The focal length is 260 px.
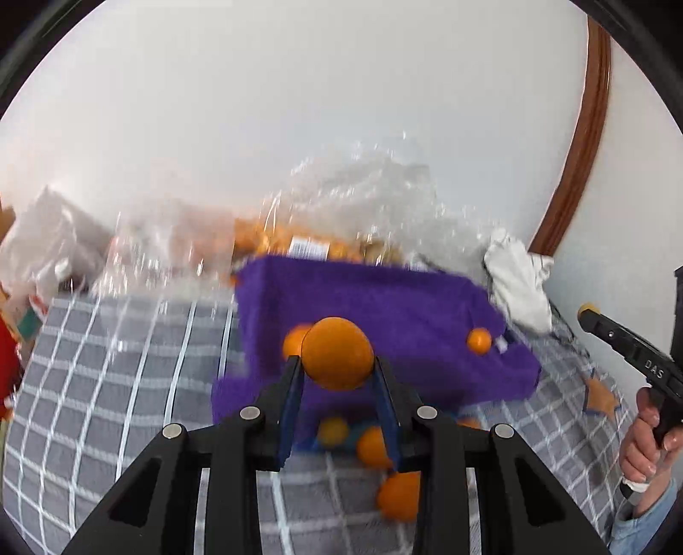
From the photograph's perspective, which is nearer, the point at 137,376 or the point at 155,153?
the point at 137,376

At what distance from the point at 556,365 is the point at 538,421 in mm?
154

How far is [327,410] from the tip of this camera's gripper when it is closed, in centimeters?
7.0

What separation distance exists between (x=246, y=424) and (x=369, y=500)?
14.9cm

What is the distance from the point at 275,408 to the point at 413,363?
0.222 m

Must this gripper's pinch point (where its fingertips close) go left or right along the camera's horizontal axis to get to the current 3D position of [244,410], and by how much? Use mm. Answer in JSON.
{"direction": "left", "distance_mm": 30}

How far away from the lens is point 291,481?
154 millimetres

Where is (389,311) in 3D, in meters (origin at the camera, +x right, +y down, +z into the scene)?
(0.066, 0.020, 0.338)

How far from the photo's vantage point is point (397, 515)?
5.12 inches

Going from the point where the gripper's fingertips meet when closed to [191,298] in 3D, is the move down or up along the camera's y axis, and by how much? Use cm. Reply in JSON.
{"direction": "up", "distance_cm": 3.2}

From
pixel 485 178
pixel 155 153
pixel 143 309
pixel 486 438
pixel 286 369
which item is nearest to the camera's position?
pixel 486 438

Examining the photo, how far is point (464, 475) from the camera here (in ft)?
0.160

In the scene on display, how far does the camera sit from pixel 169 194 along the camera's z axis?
1.181 feet

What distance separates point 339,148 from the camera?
375 millimetres

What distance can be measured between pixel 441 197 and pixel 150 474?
554mm

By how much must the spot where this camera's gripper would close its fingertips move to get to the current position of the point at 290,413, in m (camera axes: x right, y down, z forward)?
(-0.016, 0.005, -0.048)

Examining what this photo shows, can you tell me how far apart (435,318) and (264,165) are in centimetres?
34.7

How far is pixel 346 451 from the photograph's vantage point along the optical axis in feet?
0.604

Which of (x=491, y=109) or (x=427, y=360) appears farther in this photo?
(x=491, y=109)

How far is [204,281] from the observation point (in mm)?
269

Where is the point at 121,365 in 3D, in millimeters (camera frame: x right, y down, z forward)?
(-207, 66, 181)

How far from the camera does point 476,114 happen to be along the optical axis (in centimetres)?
35.8

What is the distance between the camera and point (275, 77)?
28.1 centimetres

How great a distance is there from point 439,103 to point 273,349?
463mm

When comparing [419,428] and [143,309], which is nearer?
[419,428]

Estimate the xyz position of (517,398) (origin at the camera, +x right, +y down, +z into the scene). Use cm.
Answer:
(21.9, 12.4, 25.0)

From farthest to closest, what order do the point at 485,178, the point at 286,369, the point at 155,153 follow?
the point at 485,178, the point at 155,153, the point at 286,369
